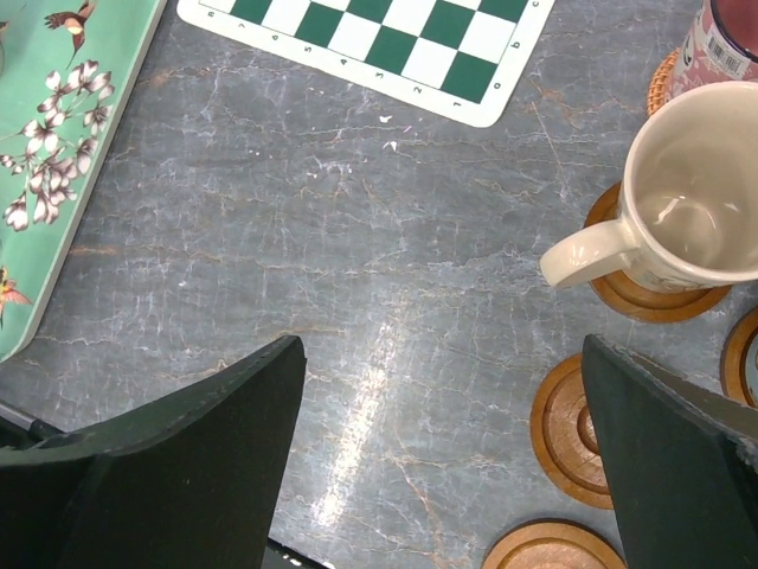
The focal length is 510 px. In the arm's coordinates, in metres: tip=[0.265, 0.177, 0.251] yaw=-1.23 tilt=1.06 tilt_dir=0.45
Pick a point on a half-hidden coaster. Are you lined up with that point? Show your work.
Half-hidden coaster: at (563, 435)
Spot straight below the gripper: (511, 360)
Error right in the image ≈ 0.036 m
Error up in the image ≈ -0.053 m
Image right, in the arm's axes = (cos(yaw), sin(yaw)) = (cos(-1.23), sin(-1.23)) = (0.334, -0.942)
Image up, in the arm's axes = (-sin(yaw), cos(yaw)) = (0.942, 0.334)
Move = error right × image right + error up × image up = 0.036 × (0.334, -0.942) + (-0.053) × (0.942, 0.334) = (-0.038, -0.052) m
New position = tip + move = (0.265, 0.177) + (-0.038, -0.052) = (0.227, 0.125) m
Length of the move = √((-0.038)² + (-0.052)²) = 0.064 m
Lined up (within 0.02 m)? 0.064 ≥ 0.02, so no
